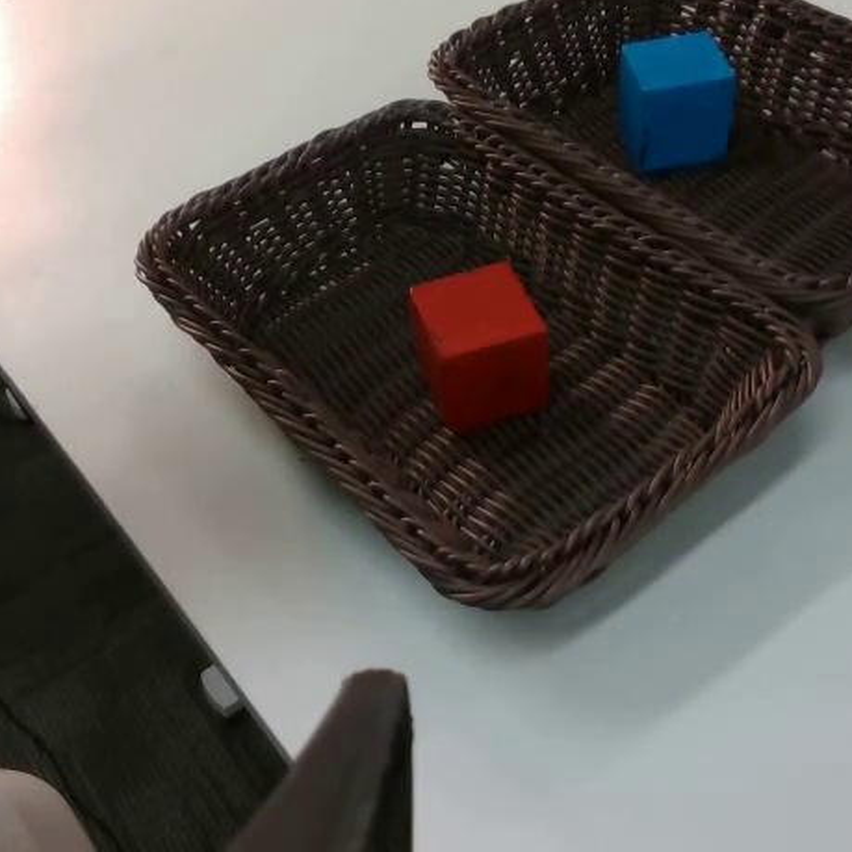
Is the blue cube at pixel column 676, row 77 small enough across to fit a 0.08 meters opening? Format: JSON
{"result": true}

